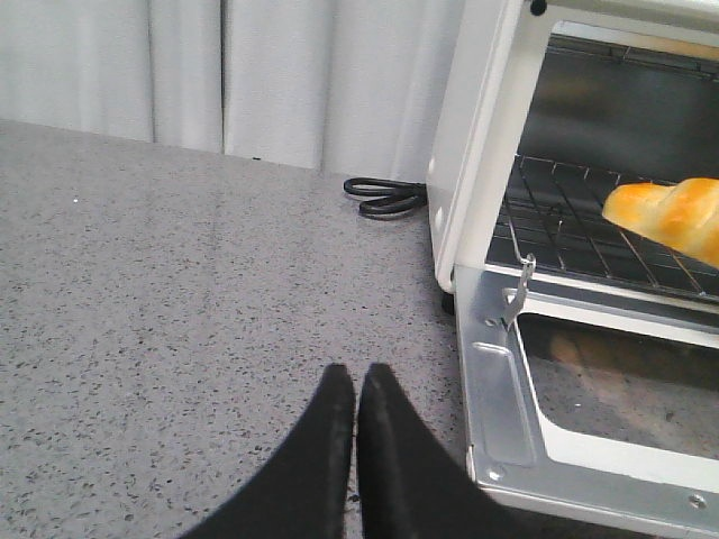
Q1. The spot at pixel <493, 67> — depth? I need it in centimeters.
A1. approximately 28 centimeters

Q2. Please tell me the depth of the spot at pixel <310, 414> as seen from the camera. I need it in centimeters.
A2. approximately 9 centimeters

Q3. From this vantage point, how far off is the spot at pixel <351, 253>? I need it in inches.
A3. approximately 17 inches

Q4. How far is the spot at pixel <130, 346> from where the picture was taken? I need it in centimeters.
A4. approximately 29 centimeters

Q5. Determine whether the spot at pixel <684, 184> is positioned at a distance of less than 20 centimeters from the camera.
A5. nope

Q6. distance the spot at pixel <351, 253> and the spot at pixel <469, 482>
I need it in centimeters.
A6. approximately 36 centimeters

